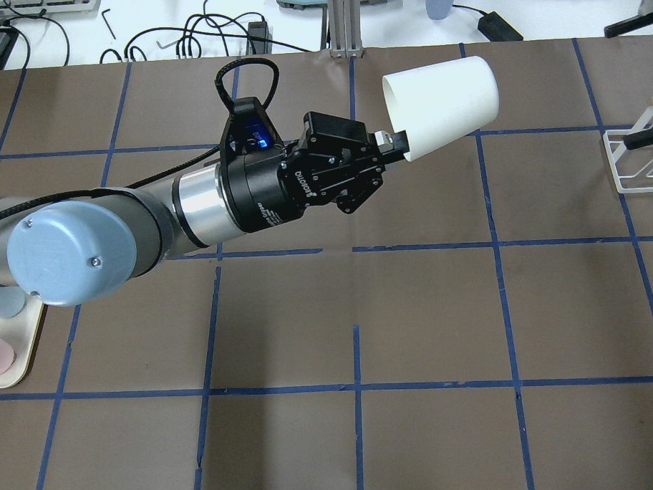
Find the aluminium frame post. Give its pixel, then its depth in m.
(345, 16), 0.971 m
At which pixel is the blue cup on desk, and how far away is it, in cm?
(437, 9), 118.0 cm
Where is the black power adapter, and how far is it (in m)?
(496, 29), 1.152 m
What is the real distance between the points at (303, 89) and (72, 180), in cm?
49.4
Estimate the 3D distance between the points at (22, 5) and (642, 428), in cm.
164.3
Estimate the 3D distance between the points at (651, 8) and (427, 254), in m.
0.535
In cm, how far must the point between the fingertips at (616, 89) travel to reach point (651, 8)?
6.1
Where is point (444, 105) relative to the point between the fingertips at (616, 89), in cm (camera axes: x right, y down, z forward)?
-14.2, 1.5, -0.5
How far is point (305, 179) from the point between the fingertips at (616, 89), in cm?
27.5
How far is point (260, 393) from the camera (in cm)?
78.9
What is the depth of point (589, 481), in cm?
71.6
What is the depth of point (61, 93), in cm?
108.2
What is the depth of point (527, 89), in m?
1.006
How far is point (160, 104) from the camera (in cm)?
104.6
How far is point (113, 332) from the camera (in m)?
0.845
